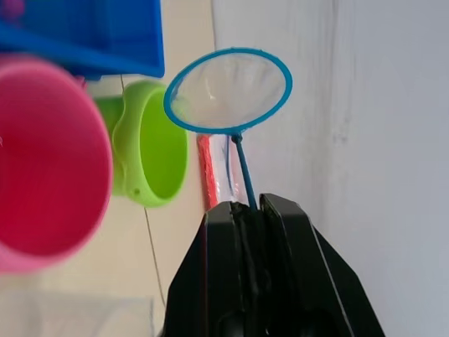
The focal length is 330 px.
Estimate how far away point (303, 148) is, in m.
0.771
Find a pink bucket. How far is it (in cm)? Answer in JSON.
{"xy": [22, 148], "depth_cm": 23.5}
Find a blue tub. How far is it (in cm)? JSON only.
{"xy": [99, 38], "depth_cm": 33.4}
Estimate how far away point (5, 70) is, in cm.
16.4
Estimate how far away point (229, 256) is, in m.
0.066
